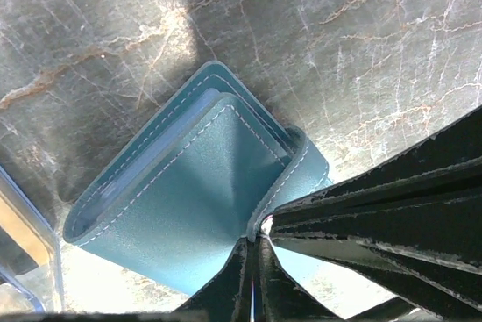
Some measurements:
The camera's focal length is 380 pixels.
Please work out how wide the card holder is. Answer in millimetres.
50 mm
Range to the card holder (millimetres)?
Around 120 mm.
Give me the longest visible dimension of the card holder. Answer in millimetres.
Around 73 mm long.
